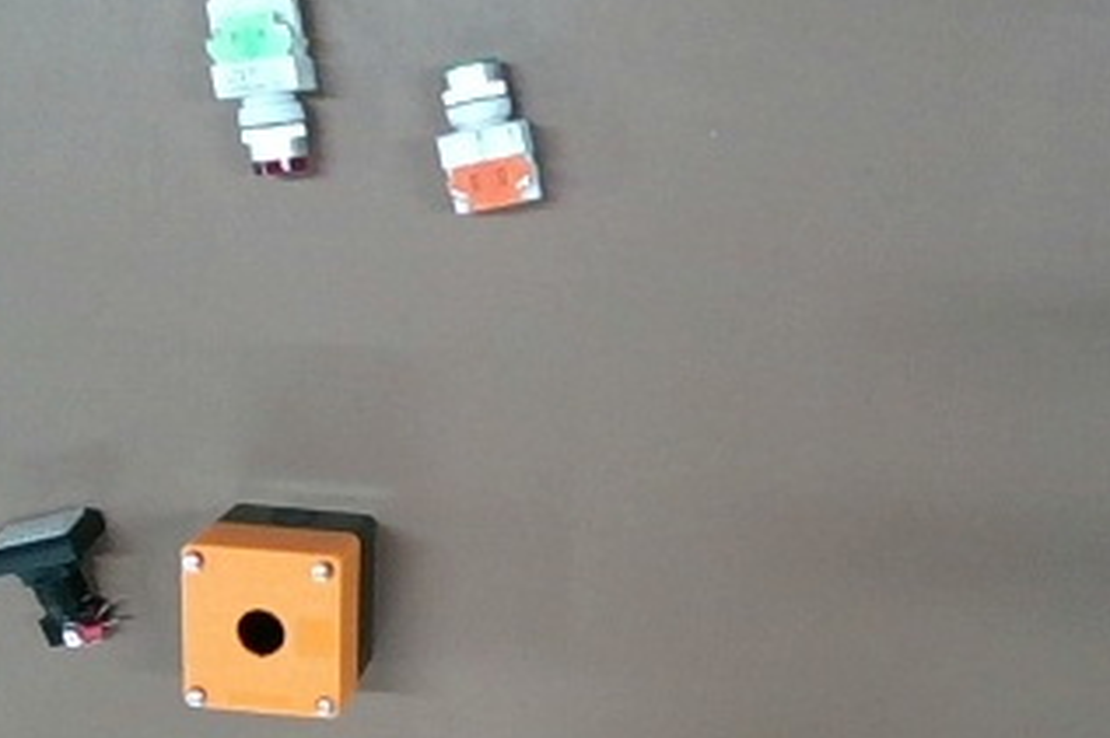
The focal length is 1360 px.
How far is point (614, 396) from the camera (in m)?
0.626
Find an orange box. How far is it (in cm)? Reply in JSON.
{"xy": [278, 582], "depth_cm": 59.2}
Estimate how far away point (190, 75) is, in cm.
60.3
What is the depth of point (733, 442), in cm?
62.8
